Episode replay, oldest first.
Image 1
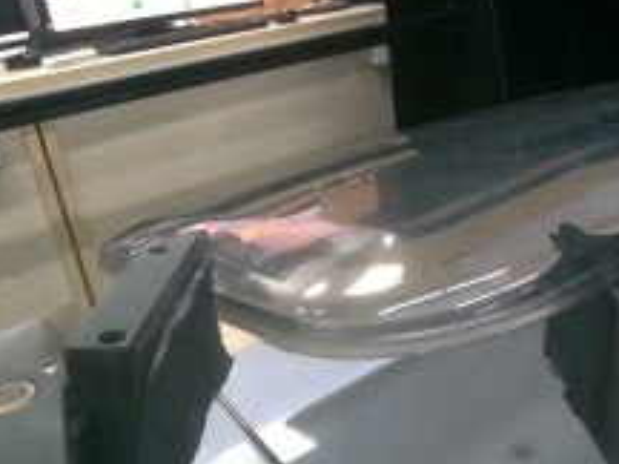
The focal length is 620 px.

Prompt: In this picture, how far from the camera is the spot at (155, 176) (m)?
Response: 1.46 m.

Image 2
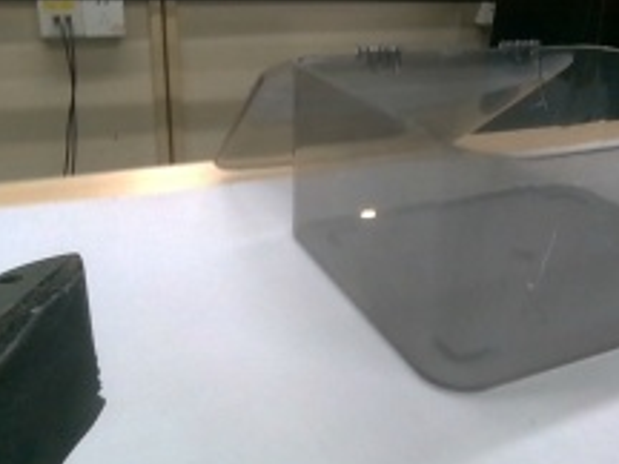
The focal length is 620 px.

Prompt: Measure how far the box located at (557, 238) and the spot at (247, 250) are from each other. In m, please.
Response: 0.17 m.

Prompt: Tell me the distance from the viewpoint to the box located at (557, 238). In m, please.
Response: 0.23 m.

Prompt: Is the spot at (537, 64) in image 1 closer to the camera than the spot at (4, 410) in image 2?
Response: No.

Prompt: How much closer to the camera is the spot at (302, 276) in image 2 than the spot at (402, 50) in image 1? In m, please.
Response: 1.01 m.

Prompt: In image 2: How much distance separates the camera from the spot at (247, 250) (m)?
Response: 0.34 m.

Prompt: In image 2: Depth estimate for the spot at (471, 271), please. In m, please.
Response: 0.22 m.

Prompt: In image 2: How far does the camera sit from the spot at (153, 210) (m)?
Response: 0.37 m.

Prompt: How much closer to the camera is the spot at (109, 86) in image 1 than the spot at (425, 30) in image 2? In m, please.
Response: 0.75 m.

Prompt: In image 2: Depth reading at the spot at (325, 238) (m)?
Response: 0.31 m.

